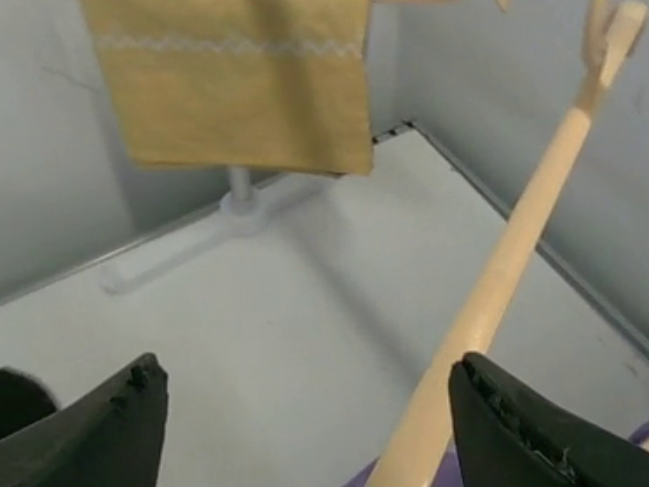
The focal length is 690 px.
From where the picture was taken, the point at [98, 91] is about 0.762 metres away.
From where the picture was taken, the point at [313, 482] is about 0.627 metres away.
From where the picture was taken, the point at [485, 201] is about 0.844 metres away.
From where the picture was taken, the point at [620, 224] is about 0.730 metres away.
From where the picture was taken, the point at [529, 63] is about 0.755 metres away.
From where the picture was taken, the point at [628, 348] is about 0.712 metres away.
